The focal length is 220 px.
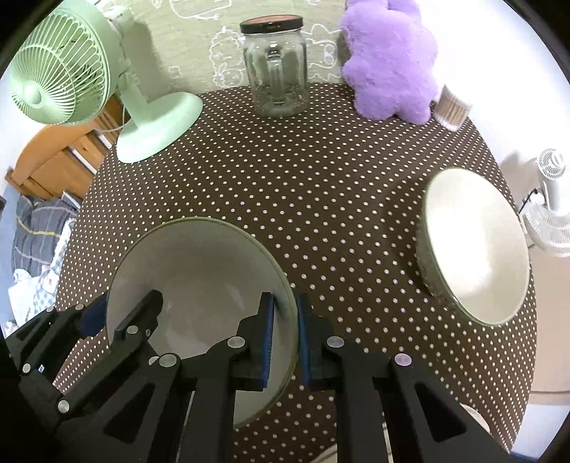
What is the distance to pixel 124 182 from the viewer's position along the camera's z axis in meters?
0.252

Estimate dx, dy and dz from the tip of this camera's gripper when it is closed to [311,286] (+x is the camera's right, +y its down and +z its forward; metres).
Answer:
(0.023, -0.001, 0.049)

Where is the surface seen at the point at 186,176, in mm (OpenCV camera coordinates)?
(-116, -80, 237)

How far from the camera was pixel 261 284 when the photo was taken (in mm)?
122

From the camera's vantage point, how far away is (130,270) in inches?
4.79

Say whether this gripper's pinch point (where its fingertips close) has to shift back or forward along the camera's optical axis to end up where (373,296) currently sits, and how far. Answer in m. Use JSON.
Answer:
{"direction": "forward", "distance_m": 0.040}

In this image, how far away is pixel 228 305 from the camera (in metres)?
0.143

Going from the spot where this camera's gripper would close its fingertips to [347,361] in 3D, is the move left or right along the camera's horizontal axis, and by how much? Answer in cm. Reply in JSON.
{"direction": "right", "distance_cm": 2.1}

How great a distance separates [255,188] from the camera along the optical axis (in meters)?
0.219

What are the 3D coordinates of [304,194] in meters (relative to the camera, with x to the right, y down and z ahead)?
(0.021, -0.048, 0.211)

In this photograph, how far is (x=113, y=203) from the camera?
0.783 ft

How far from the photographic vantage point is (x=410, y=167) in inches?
8.49

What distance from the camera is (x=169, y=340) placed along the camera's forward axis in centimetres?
13.5

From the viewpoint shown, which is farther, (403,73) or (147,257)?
(403,73)

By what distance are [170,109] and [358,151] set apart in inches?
11.60

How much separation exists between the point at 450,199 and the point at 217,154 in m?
0.253

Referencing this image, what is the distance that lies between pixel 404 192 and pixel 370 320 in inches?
5.41

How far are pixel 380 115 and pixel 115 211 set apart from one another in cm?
38.2

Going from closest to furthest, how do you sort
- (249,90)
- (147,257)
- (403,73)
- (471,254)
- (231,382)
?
(231,382), (147,257), (471,254), (403,73), (249,90)

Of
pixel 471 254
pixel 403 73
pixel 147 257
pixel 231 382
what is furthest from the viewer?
pixel 403 73

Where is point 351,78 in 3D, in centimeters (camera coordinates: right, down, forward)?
(8.8, -21.3, 21.4)

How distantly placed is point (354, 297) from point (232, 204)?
145 mm

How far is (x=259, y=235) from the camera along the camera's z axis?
199mm

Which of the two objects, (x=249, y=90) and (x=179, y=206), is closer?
(x=179, y=206)

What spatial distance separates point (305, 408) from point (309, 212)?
0.568 ft

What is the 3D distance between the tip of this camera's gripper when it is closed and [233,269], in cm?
3.8

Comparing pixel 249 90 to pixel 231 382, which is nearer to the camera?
pixel 231 382
